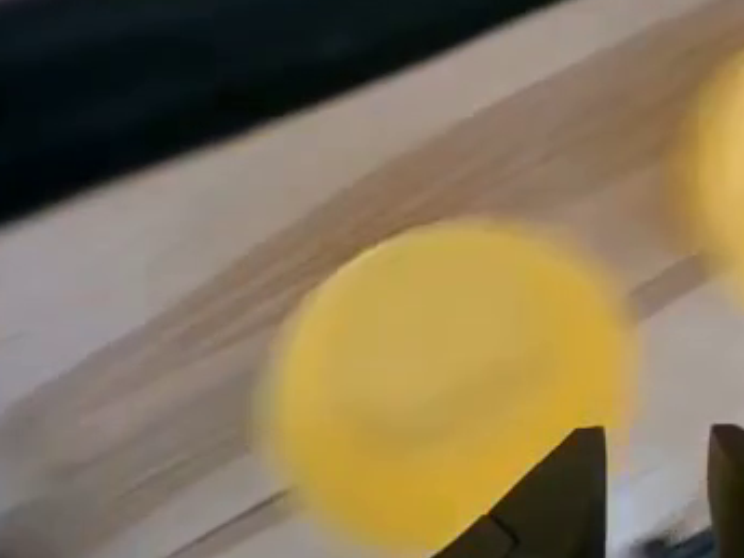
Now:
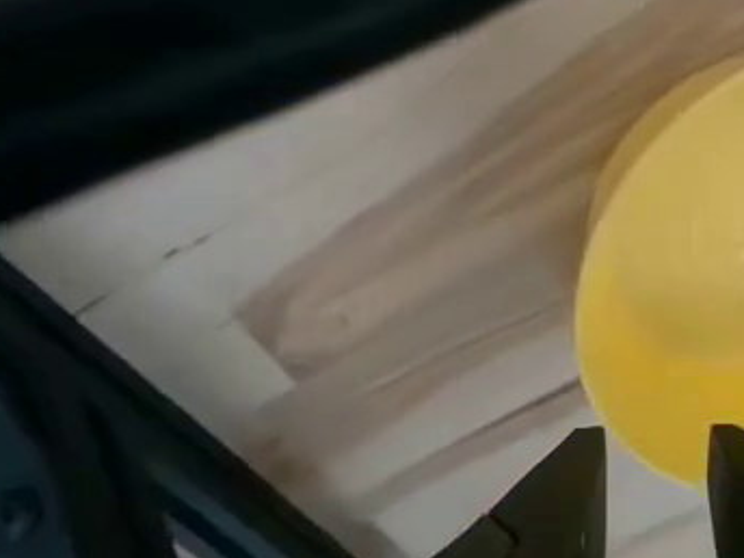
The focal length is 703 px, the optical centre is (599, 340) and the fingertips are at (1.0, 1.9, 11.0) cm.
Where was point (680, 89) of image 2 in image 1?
[361, 256]
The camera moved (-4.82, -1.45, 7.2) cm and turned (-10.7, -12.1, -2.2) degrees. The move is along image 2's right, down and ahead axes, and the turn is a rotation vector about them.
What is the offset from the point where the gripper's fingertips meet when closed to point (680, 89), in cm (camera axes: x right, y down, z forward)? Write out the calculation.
Same point in image 1: (361, 256)
Lens distortion: small
With the camera's turn undone = (361, 256) rotated by (10.7, 12.1, 2.2) degrees = (518, 119)
Parallax in x = 518 - 680 = -162 px
Pixels from centre = 518 - 599 = -81 px
Depth = (focal length · move right - pixels from centre · move ahead) / parallax = (703 · (-4.82) - (-81) · 7.2) / (-162) = (-3388.46 - (-583.2)) / (-162) = -2805.26 / (-162) = 17.3 cm
Right of the camera = (x - centre x) · depth / focal length = (680 - 599) · 17.3 / 703 = 2.0 cm
Down from the camera = (y - centre y) · depth / focal length = (89 - 340) · 17.3 / 703 = -6.2 cm
From the fingertips = (right, down, depth) - fingertips = (2.0, -6.2, 17.3) - (1.0, 1.9, 11.0) = (1.0, -8.1, 6.3) cm
Would closing now pinch that exact spot? no
